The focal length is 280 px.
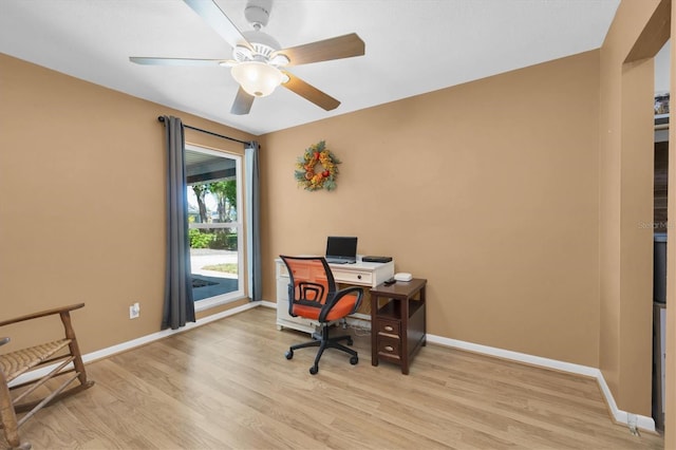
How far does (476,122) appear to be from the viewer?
251cm

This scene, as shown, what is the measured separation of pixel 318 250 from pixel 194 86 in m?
2.18

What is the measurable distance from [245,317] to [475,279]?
2.78 m

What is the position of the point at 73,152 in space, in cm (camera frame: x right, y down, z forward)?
(-229, -63, 238)

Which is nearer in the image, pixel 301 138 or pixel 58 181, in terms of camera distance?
pixel 58 181

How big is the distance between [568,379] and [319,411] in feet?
6.22

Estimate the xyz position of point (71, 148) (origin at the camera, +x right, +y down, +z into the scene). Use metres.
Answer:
(-2.29, -0.66, 2.37)

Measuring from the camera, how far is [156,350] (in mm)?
2686

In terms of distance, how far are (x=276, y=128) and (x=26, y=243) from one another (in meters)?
2.70

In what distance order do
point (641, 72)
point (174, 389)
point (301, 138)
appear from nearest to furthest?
point (641, 72) < point (174, 389) < point (301, 138)

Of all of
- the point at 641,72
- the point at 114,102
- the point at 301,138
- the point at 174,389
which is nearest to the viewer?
the point at 641,72

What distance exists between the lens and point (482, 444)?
1530mm

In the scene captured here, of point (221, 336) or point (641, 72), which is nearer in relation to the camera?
point (641, 72)

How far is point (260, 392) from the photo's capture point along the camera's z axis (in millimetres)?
2010

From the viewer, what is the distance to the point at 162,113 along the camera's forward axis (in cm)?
298

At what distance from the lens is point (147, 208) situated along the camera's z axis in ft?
9.41

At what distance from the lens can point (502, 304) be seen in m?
2.42

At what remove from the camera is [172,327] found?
2938 millimetres

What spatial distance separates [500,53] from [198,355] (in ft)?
11.9

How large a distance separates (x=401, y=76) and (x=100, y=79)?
8.79 feet

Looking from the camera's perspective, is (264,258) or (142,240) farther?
(264,258)

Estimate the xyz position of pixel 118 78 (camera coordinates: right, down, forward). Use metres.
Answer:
(-1.94, -1.29, 2.43)

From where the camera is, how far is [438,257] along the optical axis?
2.71 m
